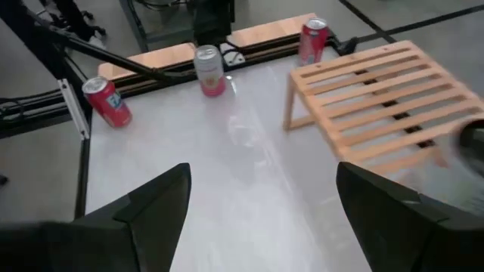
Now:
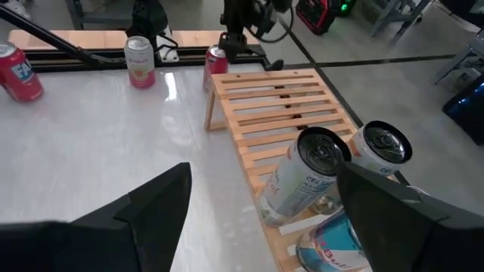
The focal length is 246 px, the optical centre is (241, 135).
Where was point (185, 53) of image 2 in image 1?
[248, 52]
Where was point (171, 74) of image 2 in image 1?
[239, 76]
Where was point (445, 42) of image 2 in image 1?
out of view
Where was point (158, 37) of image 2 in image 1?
[222, 42]
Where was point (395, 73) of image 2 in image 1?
out of view
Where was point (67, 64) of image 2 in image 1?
[146, 85]
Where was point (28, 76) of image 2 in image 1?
[119, 104]
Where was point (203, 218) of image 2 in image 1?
[299, 226]
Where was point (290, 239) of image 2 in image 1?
hidden
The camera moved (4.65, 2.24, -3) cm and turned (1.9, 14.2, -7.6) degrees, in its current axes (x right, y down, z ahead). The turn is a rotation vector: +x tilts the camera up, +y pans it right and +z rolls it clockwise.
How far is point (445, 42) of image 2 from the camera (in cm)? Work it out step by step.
Same point in image 1: out of view, so can't triangulate
Estimated depth: about 330.0 cm
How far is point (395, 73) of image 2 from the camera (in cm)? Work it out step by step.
Same point in image 1: out of view, so can't triangulate
Estimated depth: about 253.6 cm
